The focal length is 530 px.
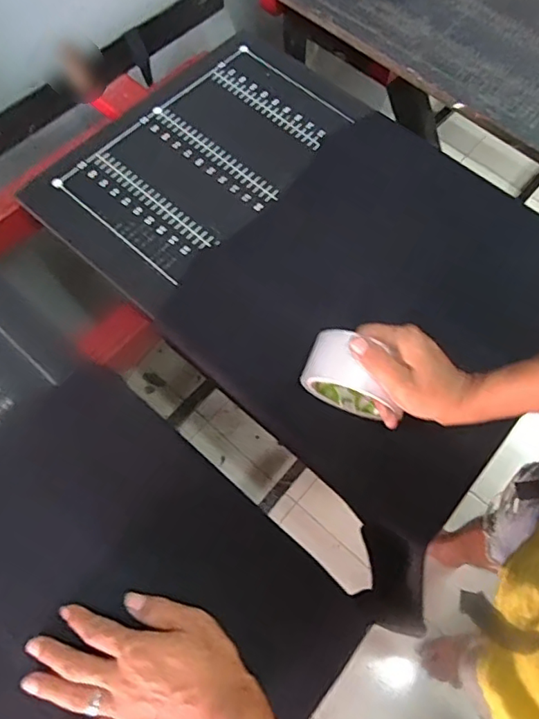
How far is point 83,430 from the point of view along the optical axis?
1.748 feet

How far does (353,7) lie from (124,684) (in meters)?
0.846

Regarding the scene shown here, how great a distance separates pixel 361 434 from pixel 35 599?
0.319m

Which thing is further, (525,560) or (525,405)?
(525,560)

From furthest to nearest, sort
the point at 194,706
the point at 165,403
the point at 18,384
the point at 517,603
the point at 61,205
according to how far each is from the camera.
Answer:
the point at 165,403, the point at 61,205, the point at 18,384, the point at 517,603, the point at 194,706

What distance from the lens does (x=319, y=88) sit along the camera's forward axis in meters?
0.671

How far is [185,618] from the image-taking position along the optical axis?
1.467ft

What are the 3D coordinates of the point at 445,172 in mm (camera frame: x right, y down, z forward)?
(214, -227, 611)

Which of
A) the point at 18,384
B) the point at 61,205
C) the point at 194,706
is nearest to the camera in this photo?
the point at 194,706

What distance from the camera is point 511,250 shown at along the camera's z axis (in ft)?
1.939

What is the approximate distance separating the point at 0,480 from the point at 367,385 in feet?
1.137

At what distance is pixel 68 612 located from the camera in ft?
1.544

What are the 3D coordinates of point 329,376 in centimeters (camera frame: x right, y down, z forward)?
(5.5, 1.2, 46.4)

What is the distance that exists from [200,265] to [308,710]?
428mm

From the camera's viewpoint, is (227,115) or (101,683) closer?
(101,683)

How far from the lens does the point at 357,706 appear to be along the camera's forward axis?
3.759 feet

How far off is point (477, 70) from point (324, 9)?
0.790 feet

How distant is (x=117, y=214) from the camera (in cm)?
62.5

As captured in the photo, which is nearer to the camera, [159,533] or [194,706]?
[194,706]

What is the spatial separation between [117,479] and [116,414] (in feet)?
0.210

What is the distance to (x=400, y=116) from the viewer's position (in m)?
0.945

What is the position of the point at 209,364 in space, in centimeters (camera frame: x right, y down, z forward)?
(-5.8, 0.2, 55.4)

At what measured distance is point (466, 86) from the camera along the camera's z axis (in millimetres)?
669
